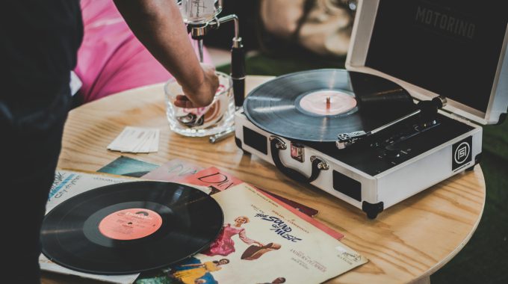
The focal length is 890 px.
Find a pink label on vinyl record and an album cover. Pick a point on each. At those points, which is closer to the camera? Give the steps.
Pink label on vinyl record: pixel (130, 224), depth ≈ 134.1 cm
Album cover: pixel (230, 181), depth ≈ 151.6 cm
Compare the depths: 134.1 < 151.6
Closer: pink label on vinyl record
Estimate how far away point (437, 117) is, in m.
1.51
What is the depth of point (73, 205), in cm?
138.6
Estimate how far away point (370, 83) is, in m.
1.59
